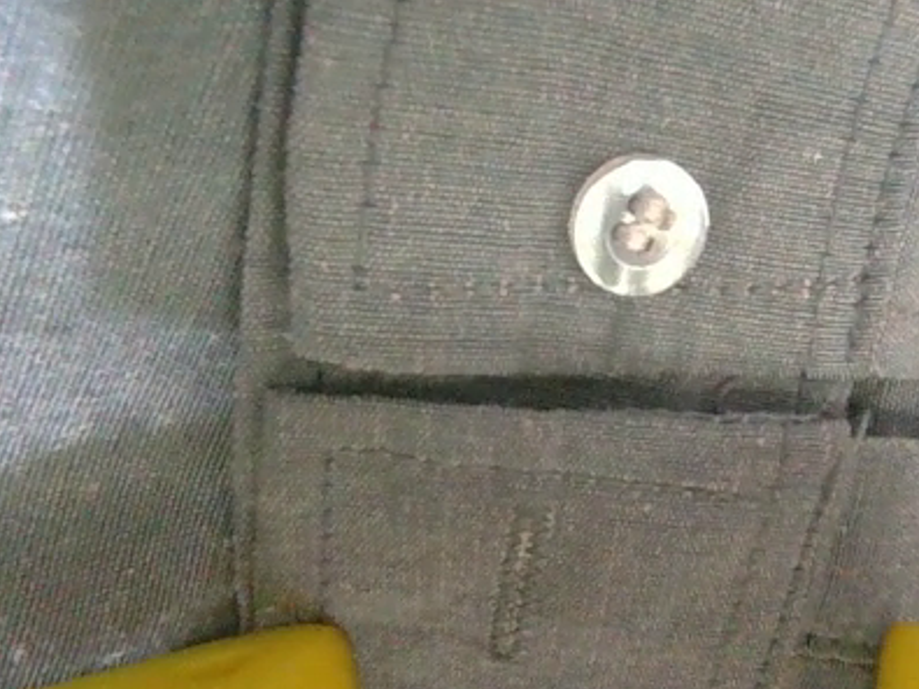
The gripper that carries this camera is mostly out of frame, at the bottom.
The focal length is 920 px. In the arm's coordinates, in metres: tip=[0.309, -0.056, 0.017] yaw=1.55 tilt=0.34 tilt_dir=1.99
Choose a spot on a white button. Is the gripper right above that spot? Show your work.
White button: pixel (636, 224)
Spot straight below the gripper: (604, 665)
Gap right in the picture ≈ 0.002 m
Gap up in the picture ≈ 0.046 m
Picture right, in the arm's axes = (cos(yaw), sin(yaw)) = (cos(1.55), sin(1.55)) = (0.021, 1.000)
Picture up, in the arm's axes = (-sin(yaw), cos(yaw)) = (-1.000, 0.021)
Move = gap right × picture right + gap up × picture up = 0.002 × (0.021, 1.000) + 0.046 × (-1.000, 0.021) = (-0.046, 0.003) m
Goal = tip + move = (0.309, -0.056) + (-0.046, 0.003) = (0.263, -0.053) m
Distance to move = √((-0.046)² + 0.003²) = 0.046 m
Lined up (within 0.02 m)? 0.046 ≥ 0.02, so no
